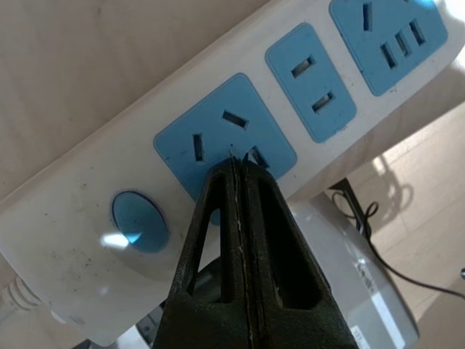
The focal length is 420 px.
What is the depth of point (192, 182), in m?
0.146
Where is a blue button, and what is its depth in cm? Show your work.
Position in the image: (139, 221)
Opposite edges: (118, 195), (162, 248)
Size in the image = sqrt((162 - 118)**2 + (248 - 195)**2) = 69 px
Real size ~ 2.4 cm
Distance = focal length * real size / size in the image = 420 * 2.4 / 69 = 14.6 cm
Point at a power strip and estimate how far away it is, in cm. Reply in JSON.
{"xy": [284, 93], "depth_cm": 14.8}
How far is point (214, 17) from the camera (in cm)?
16.5
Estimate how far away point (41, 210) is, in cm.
13.9
